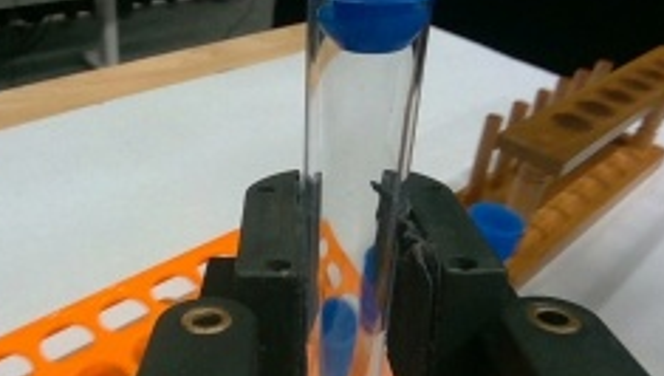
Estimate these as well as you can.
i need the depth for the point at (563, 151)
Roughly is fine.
Looks like 299 mm.
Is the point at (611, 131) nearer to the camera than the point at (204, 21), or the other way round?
The point at (611, 131), by the look of it.
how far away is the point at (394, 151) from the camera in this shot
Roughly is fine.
That's 68 mm.
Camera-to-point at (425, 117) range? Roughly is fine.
Around 509 mm.
